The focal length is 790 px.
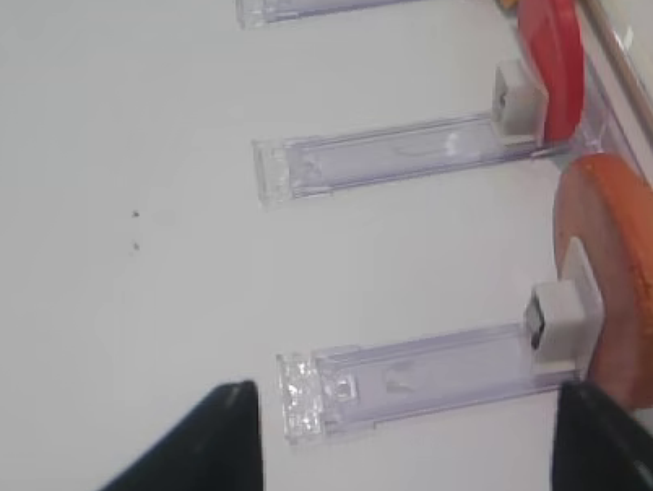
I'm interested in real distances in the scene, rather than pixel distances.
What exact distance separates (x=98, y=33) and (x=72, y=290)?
0.181 meters

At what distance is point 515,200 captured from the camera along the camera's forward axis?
0.388 m

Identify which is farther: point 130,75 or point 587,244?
point 130,75

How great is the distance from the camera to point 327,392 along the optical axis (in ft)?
1.118

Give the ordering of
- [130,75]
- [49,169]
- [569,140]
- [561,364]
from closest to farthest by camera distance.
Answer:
[561,364] → [569,140] → [49,169] → [130,75]

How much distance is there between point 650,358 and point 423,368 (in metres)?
0.107

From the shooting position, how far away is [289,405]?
339mm

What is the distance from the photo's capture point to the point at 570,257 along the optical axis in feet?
1.011

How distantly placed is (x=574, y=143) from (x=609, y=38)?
0.253 ft

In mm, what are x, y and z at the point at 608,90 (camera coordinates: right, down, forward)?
(154, -85, 423)

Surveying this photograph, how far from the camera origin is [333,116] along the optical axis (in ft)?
1.420

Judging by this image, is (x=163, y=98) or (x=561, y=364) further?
(x=163, y=98)

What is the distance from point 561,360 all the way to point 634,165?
12.5 cm

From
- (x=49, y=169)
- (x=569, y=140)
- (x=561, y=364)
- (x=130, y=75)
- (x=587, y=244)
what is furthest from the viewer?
(x=130, y=75)

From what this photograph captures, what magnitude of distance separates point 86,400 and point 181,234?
0.090 metres

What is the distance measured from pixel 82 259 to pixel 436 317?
0.172 meters

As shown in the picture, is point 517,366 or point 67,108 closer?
point 517,366

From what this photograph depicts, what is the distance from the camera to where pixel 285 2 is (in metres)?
0.491

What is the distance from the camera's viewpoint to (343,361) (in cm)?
34.8

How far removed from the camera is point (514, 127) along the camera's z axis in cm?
39.5

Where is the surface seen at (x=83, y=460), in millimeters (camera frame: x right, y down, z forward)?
(-97, 87, 337)

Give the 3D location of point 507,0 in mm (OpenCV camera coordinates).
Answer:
(107, -145, 462)

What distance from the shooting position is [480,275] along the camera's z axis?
1.201 feet
